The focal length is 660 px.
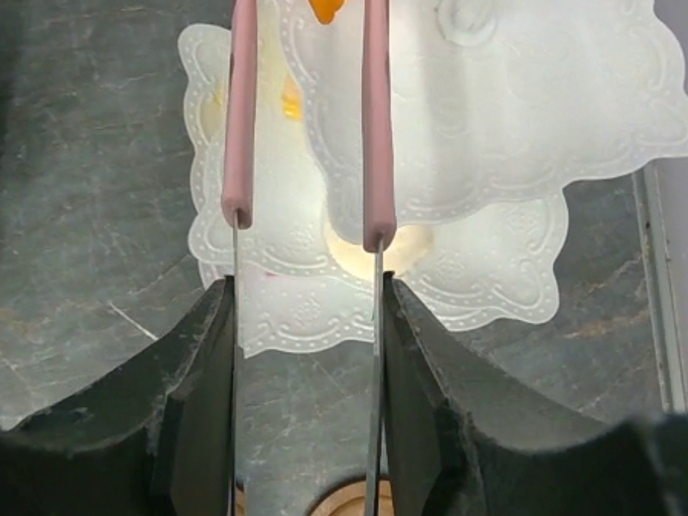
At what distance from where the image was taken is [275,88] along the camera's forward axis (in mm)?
354

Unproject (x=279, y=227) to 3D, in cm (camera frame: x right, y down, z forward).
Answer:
(-3.4, -1.7, 35.0)

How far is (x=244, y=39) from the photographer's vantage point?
0.144m

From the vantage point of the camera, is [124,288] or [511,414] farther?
[124,288]

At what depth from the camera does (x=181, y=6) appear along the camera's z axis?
1.644 feet

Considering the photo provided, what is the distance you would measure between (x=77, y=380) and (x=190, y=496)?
0.405 m

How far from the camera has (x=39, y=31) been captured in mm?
484

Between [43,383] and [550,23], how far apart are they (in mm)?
391

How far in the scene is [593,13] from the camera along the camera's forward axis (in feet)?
0.811

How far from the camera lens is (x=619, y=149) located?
0.775 feet

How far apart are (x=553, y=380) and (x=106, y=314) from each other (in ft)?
1.067

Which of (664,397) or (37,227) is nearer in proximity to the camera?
(37,227)

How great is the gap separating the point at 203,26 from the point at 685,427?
49.2 cm

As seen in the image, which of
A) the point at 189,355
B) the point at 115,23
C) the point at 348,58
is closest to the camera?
the point at 189,355

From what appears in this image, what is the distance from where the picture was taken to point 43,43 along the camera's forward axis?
0.483 meters

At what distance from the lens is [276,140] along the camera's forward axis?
0.356m

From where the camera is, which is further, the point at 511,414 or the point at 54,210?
the point at 54,210

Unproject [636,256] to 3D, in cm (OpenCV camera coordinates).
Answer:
(22.4, -0.2, 51.7)

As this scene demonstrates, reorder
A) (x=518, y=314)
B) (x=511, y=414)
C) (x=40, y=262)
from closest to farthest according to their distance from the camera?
(x=511, y=414), (x=518, y=314), (x=40, y=262)

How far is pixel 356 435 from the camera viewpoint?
1.548 feet

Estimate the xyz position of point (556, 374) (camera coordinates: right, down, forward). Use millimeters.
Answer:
(155, 84, 496)

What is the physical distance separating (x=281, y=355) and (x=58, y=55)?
280 mm

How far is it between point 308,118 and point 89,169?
305 millimetres
